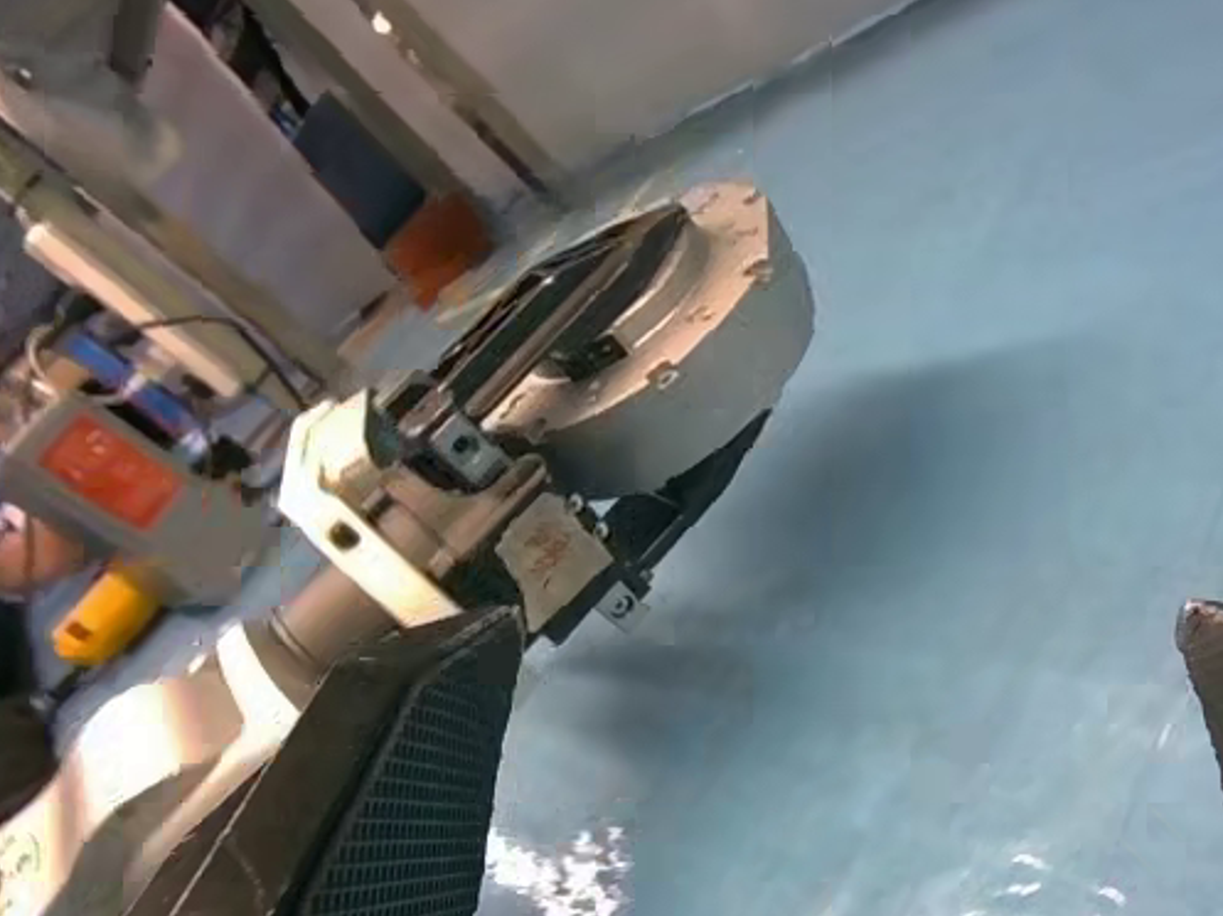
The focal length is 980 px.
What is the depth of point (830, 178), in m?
0.502
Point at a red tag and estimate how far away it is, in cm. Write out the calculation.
Location: (121, 478)
Opposite edges: (92, 501), (130, 444)
Span in the image = sqrt((130 - 92)**2 + (501 - 444)**2) = 69 px
True span ~ 4.6 cm
Depth = focal length * true span / span in the image = 980 * 4.6 / 69 = 65.3 cm
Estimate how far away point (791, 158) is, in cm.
55.1
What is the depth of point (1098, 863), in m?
0.178
